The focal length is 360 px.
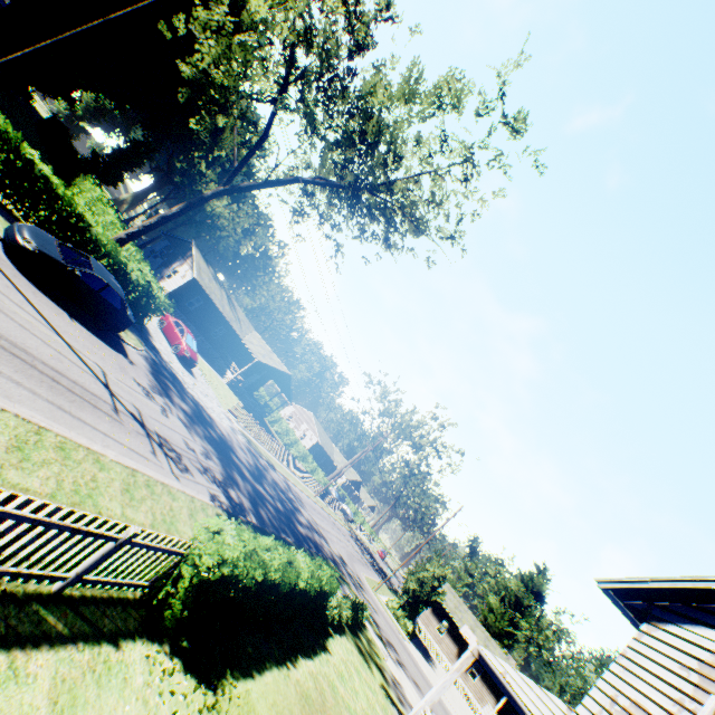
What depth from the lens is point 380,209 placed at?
70.8 feet

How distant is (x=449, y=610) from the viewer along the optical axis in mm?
43062

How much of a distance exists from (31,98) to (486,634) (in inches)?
3230

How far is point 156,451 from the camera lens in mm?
11641

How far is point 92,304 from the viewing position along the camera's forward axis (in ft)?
45.2

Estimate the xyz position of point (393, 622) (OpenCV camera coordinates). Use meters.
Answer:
(3.18, 23.24, 31.31)

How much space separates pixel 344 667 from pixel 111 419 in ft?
40.8

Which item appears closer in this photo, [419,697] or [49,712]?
[49,712]

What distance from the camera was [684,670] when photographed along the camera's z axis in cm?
685

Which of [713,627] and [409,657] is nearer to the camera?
[713,627]

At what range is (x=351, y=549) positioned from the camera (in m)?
41.1

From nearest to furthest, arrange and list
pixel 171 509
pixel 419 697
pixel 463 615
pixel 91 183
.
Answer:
pixel 171 509, pixel 419 697, pixel 91 183, pixel 463 615

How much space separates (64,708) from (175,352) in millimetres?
23238

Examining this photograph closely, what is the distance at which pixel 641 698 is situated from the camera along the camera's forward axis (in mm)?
6973

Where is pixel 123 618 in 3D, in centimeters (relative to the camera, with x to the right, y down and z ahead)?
(-391, 436, 597)

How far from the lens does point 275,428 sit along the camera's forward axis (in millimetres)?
54906

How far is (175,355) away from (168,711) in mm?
23037

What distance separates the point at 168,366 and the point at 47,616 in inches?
688

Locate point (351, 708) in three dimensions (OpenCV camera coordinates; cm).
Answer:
(-20, 1142, 1162)

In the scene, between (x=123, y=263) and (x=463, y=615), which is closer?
(x=123, y=263)

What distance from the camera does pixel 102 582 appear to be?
5746mm

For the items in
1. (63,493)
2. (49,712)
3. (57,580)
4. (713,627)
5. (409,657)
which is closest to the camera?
(49,712)

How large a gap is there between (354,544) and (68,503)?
155 feet
